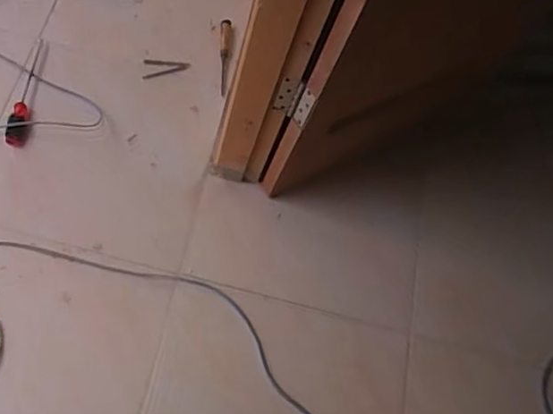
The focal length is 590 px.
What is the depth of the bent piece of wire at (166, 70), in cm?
148.1
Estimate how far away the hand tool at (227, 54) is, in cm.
148.4
